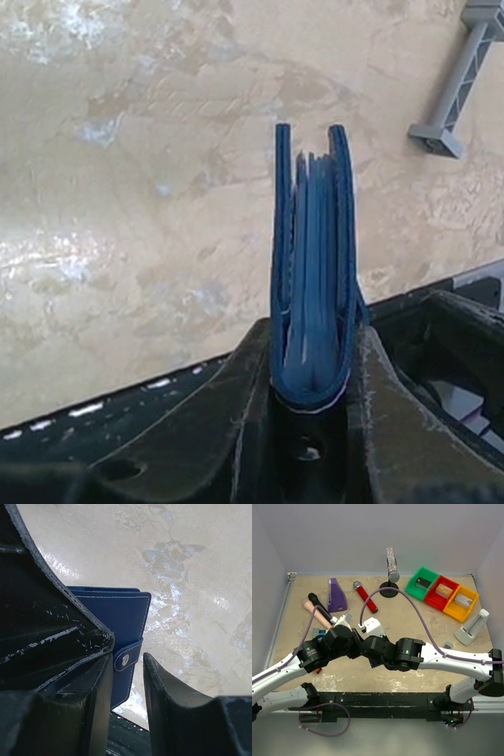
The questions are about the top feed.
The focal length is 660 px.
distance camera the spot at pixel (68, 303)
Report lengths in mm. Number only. 343
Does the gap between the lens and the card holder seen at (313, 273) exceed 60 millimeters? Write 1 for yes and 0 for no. 1
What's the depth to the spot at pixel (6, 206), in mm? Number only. 312
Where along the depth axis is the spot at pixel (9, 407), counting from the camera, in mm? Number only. 338
